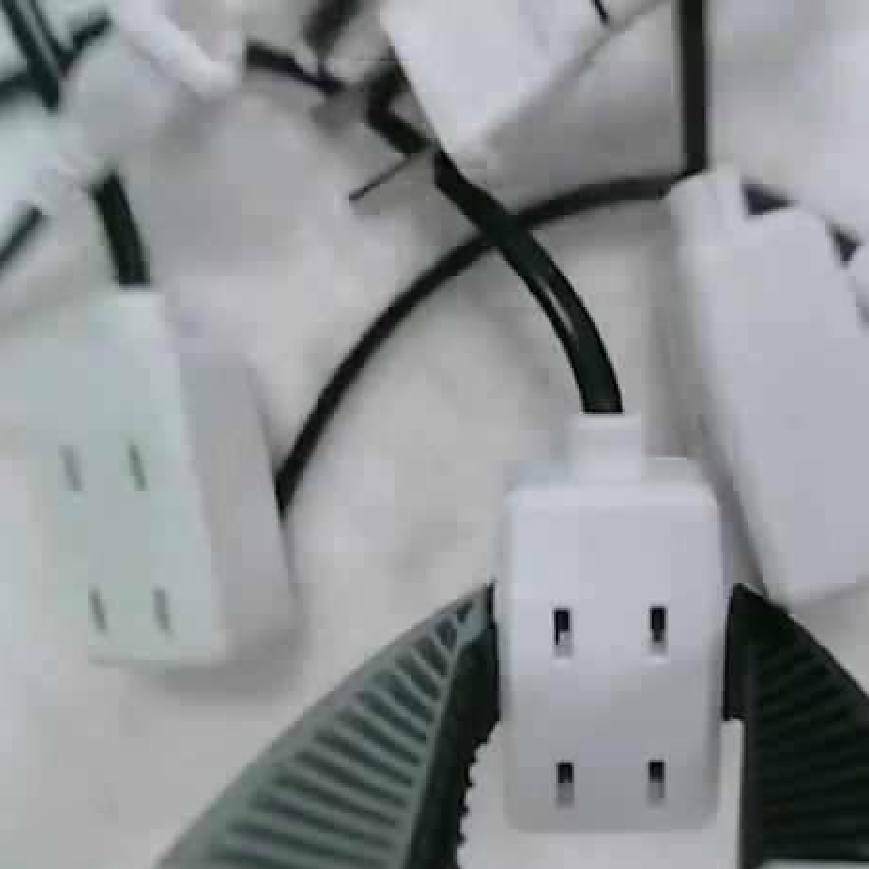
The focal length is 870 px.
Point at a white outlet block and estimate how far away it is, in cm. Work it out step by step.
Position in the image: (609, 680)
Opposite edges: (611, 401), (611, 831)
Apparent span = 831 − 401 = 430 px
Actual span ≈ 5.4 cm
Depth = focal length × actual span / apparent span = 870 × 5.4 / 430 = 10.9 cm
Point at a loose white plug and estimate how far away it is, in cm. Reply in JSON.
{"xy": [474, 79], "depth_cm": 10.8}
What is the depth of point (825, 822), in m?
0.084
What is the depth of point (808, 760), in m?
0.092
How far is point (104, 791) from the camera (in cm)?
15.8
